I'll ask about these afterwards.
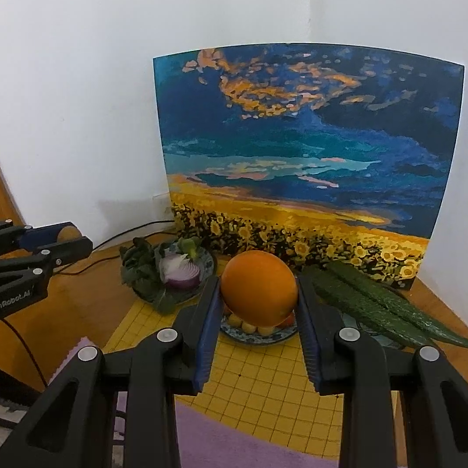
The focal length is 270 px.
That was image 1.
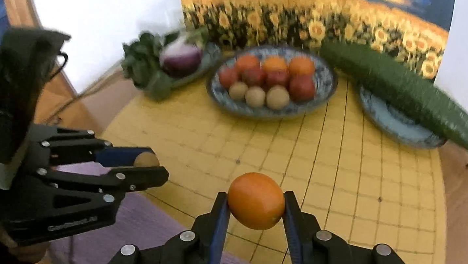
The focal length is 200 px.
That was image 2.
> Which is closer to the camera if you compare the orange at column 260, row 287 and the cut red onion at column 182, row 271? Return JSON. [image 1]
{"value": "orange"}
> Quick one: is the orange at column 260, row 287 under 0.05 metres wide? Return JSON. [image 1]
{"value": true}
